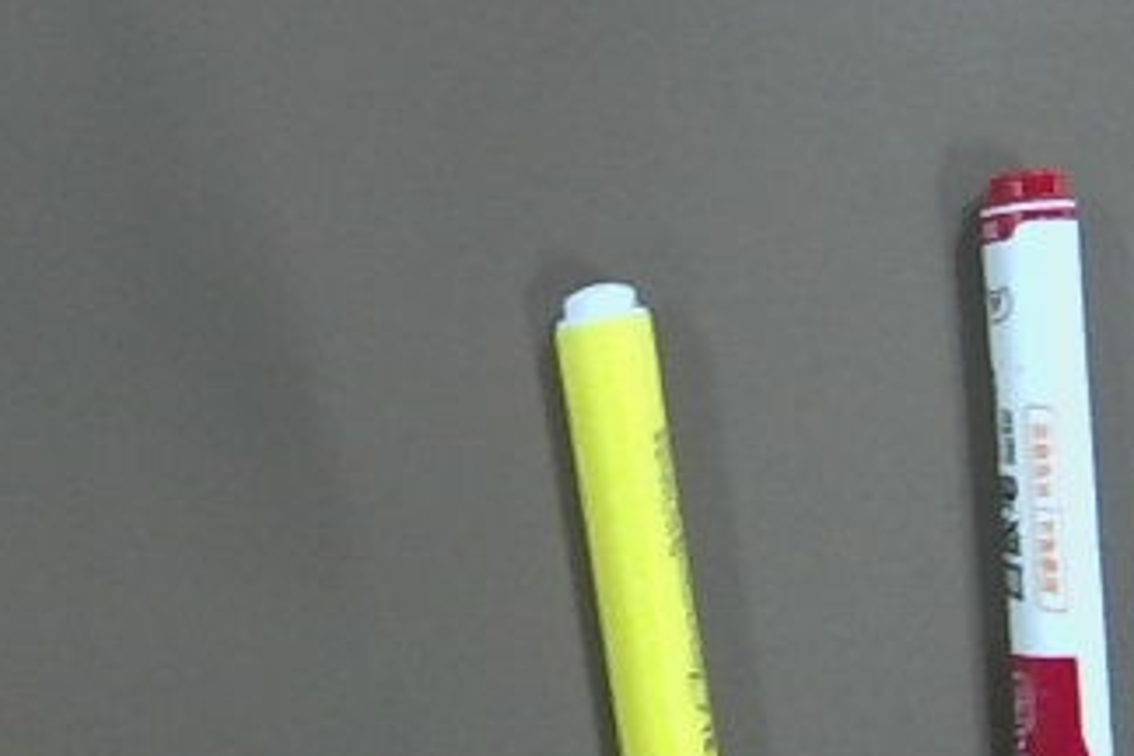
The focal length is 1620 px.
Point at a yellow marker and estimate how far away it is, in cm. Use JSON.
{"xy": [607, 358], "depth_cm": 26.4}
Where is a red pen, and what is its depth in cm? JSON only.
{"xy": [1027, 222], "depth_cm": 27.0}
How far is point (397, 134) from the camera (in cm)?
27.8
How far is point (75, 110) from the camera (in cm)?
27.3
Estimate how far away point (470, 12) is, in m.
0.280
